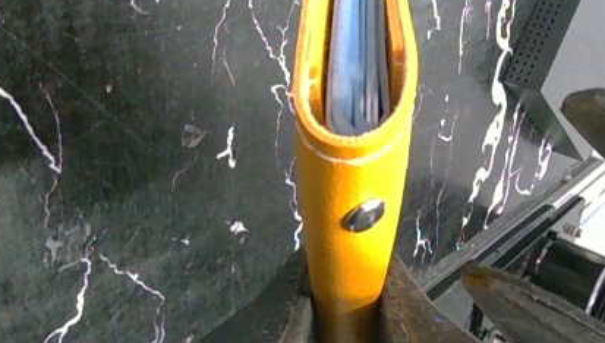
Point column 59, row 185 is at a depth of 183 millimeters.
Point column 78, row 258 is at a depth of 196 millimeters.
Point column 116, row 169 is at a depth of 195 millimeters.
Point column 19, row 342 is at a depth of 190 millimeters.
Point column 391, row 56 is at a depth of 92 millimeters.
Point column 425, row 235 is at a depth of 373 millimeters.
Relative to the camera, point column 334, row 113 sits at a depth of 89 millimeters.
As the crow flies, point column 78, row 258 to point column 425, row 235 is 227 millimeters.
